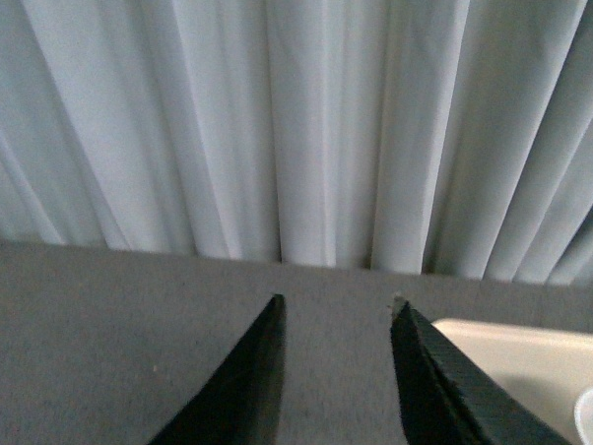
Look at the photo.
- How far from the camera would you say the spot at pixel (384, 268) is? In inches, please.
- The depth is 21.7 inches.
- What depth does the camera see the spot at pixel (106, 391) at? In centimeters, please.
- The depth is 39.1 centimeters.
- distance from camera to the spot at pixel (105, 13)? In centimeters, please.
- I'd say 41.0 centimeters.
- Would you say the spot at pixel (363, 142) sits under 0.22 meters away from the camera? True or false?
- False
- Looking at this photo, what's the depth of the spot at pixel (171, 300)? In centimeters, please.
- I'd estimate 50.9 centimeters.
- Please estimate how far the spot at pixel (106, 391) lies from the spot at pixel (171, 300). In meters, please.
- It comes to 0.139 meters.
